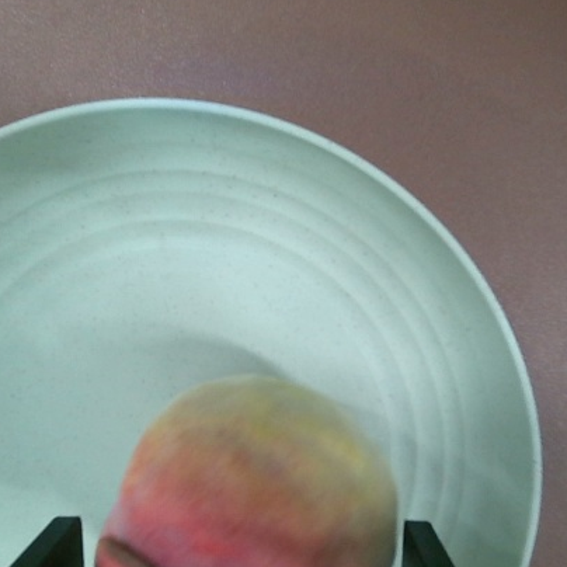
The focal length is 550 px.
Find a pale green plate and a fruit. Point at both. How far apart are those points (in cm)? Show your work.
Pale green plate: pixel (108, 256), depth ~ 17.6 cm
Fruit: pixel (246, 550), depth ~ 14.0 cm
Difference across the image ~ 9.4 cm
Depth difference = 17.6 - 14.0 = 3.6 cm
Total distance = sqrt(difference across the image**2 + depth difference**2) = sqrt(9.4**2 + 3.6**2) = 10.1 cm
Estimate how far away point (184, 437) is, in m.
0.156
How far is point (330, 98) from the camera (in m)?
0.170
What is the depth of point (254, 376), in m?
0.179
